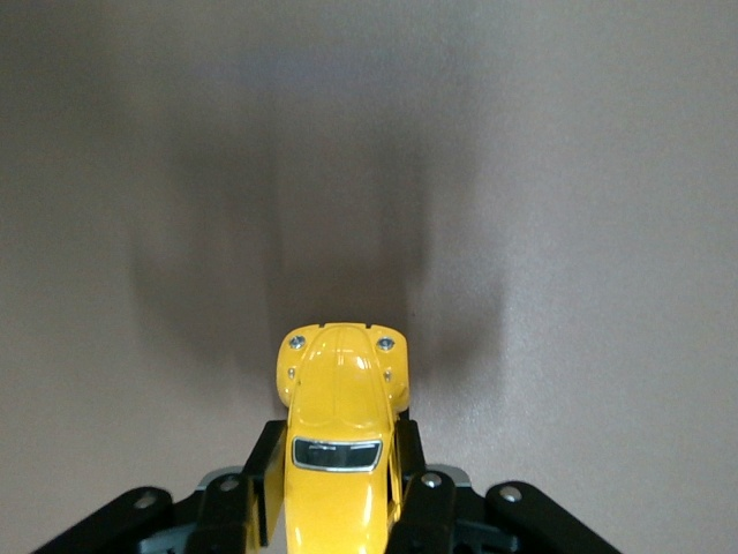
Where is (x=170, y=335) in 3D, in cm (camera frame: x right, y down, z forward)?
(-8.0, 2.3, 17.7)

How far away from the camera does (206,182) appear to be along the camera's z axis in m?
0.167

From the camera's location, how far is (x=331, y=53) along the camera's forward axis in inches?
6.16

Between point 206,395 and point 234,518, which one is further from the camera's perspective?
point 206,395

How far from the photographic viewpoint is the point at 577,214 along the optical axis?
158 millimetres

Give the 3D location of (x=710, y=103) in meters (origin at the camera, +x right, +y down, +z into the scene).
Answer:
(0.114, -0.059, 0.149)

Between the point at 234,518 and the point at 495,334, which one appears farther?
the point at 495,334

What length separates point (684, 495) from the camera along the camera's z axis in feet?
0.557

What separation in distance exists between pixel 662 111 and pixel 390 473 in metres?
0.152

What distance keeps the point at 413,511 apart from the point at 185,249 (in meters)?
0.126

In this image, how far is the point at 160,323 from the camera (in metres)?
0.177

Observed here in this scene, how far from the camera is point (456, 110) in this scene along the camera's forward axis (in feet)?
0.513

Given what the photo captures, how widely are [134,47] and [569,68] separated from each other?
0.155 metres

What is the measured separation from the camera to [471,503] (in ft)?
0.369

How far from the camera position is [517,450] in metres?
0.173

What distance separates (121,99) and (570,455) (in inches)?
8.54

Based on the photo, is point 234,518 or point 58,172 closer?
point 234,518
